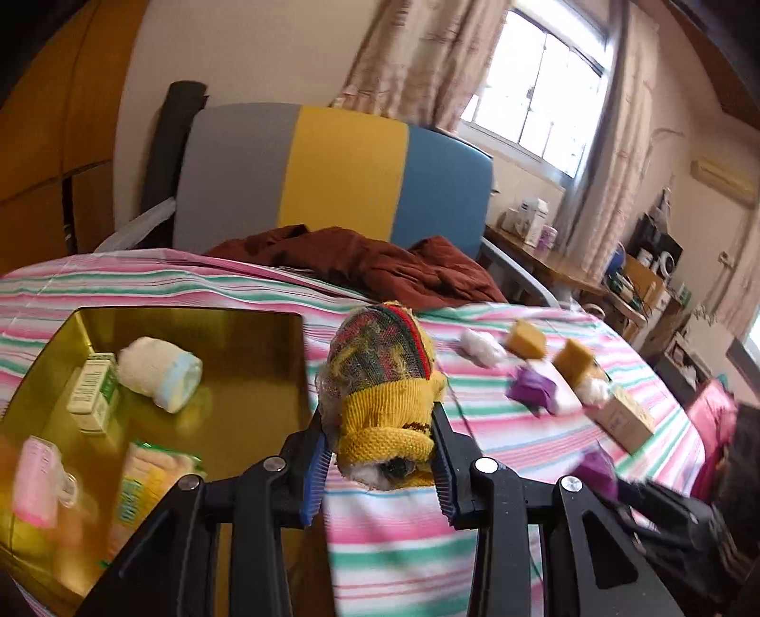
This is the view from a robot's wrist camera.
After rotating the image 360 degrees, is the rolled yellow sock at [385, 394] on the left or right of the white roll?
right
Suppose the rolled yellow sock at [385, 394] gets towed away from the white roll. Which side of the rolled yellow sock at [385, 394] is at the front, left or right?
right
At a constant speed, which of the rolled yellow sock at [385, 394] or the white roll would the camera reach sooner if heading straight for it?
the rolled yellow sock
